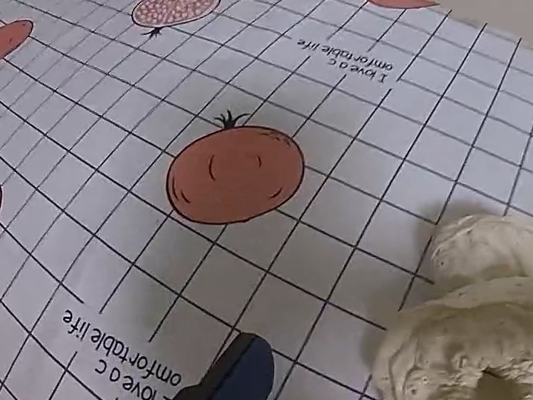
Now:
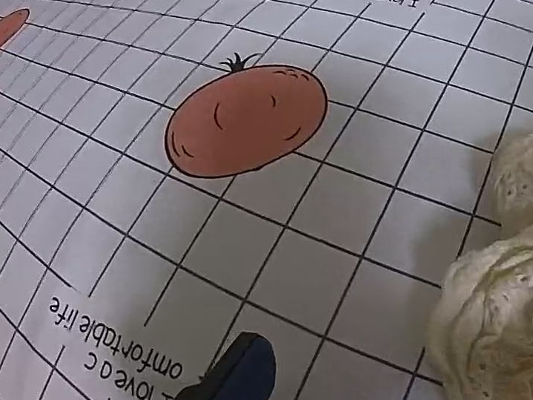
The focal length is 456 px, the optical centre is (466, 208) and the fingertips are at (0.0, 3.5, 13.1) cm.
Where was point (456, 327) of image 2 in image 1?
[395, 361]
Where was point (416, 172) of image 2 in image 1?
[373, 236]
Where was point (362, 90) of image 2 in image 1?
[333, 160]
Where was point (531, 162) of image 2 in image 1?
[462, 240]
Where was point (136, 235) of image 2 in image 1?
[141, 265]
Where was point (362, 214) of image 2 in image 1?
[328, 267]
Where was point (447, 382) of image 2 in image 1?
out of view
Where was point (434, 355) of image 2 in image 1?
[378, 380]
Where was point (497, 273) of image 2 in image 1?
[428, 323]
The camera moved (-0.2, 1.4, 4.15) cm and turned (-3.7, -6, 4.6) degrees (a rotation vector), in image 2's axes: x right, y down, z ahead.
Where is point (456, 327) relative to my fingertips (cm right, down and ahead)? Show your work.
Match in image 1: (395, 361)
Lens distortion: small
Without the rotation = (395, 361) rotated by (3.7, 6, -4.6) degrees = (455, 331)
Disparity in y = 331 - 327 = 4 px, too small to triangulate
Depth ≈ 11.2 cm
Right of the camera = (x - centre x) * depth / focal length = (456 - 466) * 11.2 / 456 = -0.2 cm
Down from the camera = (y - centre y) * depth / focal length = (327 - 208) * 11.2 / 456 = 2.9 cm
From the fingertips = (right, down, depth) - fingertips = (-0.2, 2.9, 11.2) - (0.0, 3.5, 13.1) = (-0.2, -0.6, -1.9) cm
Between the fingers? yes
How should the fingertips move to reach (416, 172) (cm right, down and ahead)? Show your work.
Match in image 1: (373, 236)
Lens distortion: small
Without the rotation = (373, 236) rotated by (3.7, 6, -4.6) degrees = (423, 212)
Disparity in y = 212 - 172 = 40 px
Pixels from centre = 212 - 208 = 4 px
Depth = (focal length * move down - pixels from centre * move ahead) / disparity = (456 * 1.4 - 4 * 4.15) / 40 = (638.4 - 16.6) / 40 = 621.8 / 40 = 15.5 cm
Right of the camera = (x - centre x) * depth / focal length = (416 - 466) * 15.5 / 456 = -1.7 cm
Down from the camera = (y - centre y) * depth / focal length = (172 - 208) * 15.5 / 456 = -1.2 cm
From the fingertips = (right, down, depth) - fingertips = (-1.7, -1.2, 15.5) - (0.0, 3.5, 13.1) = (-1.7, -4.7, 2.4) cm
Between the fingers? no
